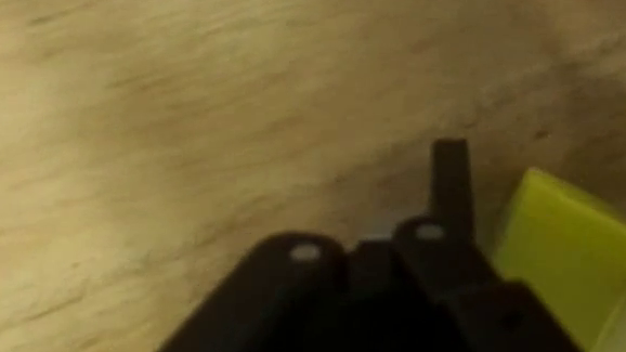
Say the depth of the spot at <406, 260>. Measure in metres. 0.117m
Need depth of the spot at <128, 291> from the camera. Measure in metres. 0.178m
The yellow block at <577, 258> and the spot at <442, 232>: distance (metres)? 0.034m
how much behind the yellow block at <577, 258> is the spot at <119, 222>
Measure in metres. 0.034m
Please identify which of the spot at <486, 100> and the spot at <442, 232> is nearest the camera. The spot at <442, 232>
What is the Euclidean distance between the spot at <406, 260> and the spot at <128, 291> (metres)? 0.081m
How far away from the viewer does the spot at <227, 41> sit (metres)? 0.166m
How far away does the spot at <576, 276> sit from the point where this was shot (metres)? 0.141m
